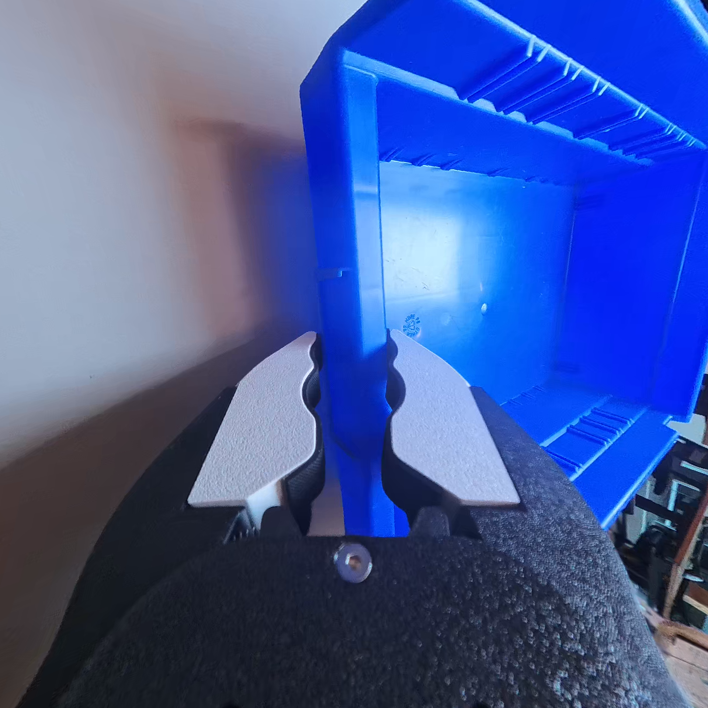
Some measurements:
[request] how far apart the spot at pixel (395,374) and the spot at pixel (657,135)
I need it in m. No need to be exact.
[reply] 0.23 m
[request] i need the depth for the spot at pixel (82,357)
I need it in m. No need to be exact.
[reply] 0.11 m
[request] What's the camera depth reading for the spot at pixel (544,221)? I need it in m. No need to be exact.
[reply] 0.25 m
